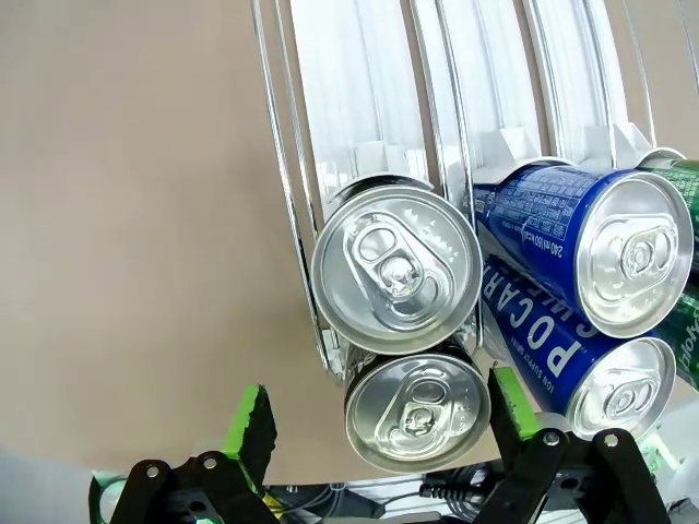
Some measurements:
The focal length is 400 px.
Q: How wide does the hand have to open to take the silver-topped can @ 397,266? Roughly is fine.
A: 51 mm
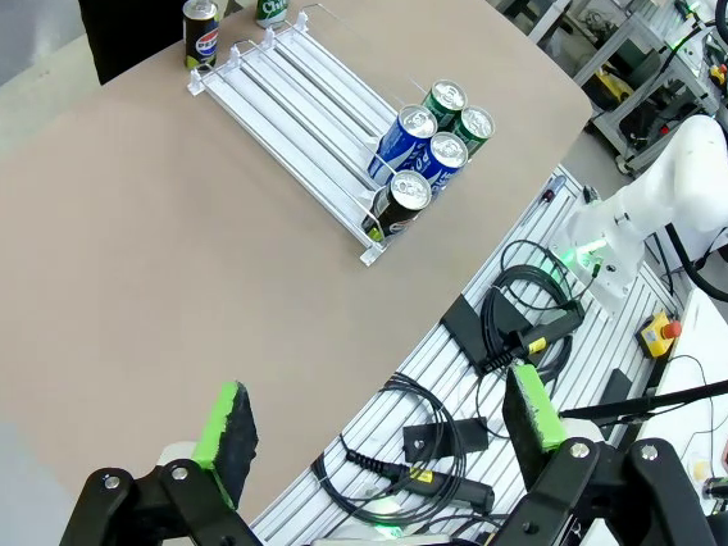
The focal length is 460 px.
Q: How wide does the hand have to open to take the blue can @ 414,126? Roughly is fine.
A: 49 mm
